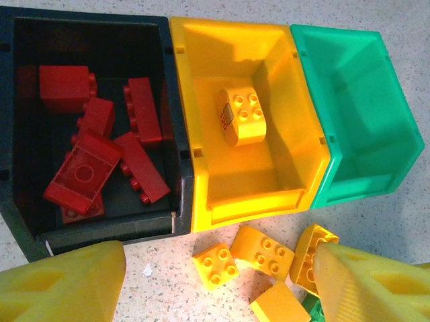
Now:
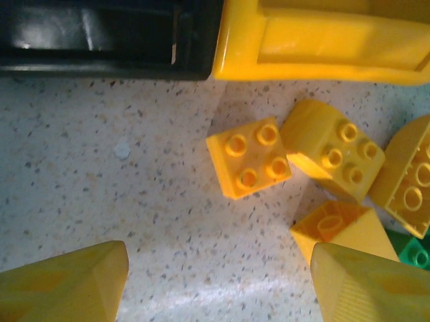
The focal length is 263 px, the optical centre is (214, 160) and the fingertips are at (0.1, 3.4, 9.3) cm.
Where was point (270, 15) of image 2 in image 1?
[213, 208]
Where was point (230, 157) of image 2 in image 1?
[205, 269]
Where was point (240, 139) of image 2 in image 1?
[209, 259]
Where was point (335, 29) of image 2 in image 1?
[246, 203]
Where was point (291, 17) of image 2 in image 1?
[223, 205]
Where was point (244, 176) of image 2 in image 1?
[213, 278]
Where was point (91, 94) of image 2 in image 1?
[130, 244]
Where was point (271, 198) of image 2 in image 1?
[233, 286]
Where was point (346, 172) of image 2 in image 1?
[270, 266]
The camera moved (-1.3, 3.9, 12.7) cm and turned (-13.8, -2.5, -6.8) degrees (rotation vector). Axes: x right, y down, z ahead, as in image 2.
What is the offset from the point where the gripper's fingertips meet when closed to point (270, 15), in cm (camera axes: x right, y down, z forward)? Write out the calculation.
Match in image 1: (213, 208)
Lens distortion: small
With the camera's turn undone = (213, 208) rotated by (13.8, 2.5, 6.8) degrees = (223, 144)
Disparity in y = 144 - 15 = 129 px
Pixels from centre = 144 - 160 = -16 px
Depth = (focal length × move down - pixels from centre × move ahead) / disparity = (263 × 3.9 - (-16) × 12.7) / 129 = (1025.7 - (-203.2)) / 129 = 1228.9 / 129 = 9.5 cm
Right of the camera = (x - centre x) × depth / focal length = (270 - 214) × 9.5 / 263 = 2.0 cm
Down from the camera = (y - centre y) × depth / focal length = (15 - 160) × 9.5 / 263 = -5.2 cm
From the fingertips = (right, down, depth) - fingertips = (2.0, -5.2, 9.5) - (0.1, 3.4, 9.3) = (1.9, -8.6, 0.2) cm
Between the fingers? no
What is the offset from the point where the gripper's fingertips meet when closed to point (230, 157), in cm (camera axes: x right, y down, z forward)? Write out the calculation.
Match in image 1: (205, 269)
Lens distortion: small
With the camera's turn undone = (205, 269) rotated by (13.8, 2.5, 6.8) degrees = (208, 199)
Disparity in y = 199 - 157 = 42 px
Pixels from centre = 199 - 160 = 39 px
Depth = (focal length × move down - pixels from centre × move ahead) / disparity = (263 × 3.9 - 39 × 12.7) / 42 = (1025.7 - 495.3) / 42 = 530.4 / 42 = 12.6 cm
Right of the camera = (x - centre x) × depth / focal length = (230 - 214) × 12.6 / 263 = 0.8 cm
Down from the camera = (y - centre y) × depth / focal length = (157 - 160) × 12.6 / 263 = -0.1 cm
From the fingertips = (right, down, depth) - fingertips = (0.8, -0.1, 12.6) - (0.1, 3.4, 9.3) = (0.7, -3.5, 3.3) cm
Between the fingers? no
